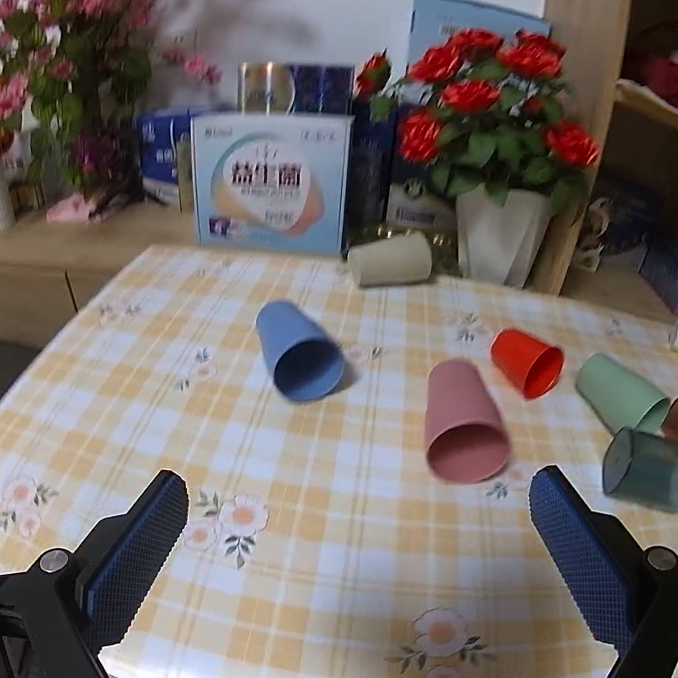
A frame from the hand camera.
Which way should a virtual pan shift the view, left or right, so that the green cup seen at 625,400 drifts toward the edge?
left

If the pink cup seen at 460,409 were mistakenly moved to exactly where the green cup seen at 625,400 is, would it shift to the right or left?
right

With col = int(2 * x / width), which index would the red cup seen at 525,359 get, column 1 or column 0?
column 1

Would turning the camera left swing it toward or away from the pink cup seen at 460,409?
away from

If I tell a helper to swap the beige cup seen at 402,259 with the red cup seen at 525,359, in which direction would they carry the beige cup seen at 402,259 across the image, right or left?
right

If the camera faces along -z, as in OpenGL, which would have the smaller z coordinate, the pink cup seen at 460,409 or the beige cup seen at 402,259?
the beige cup

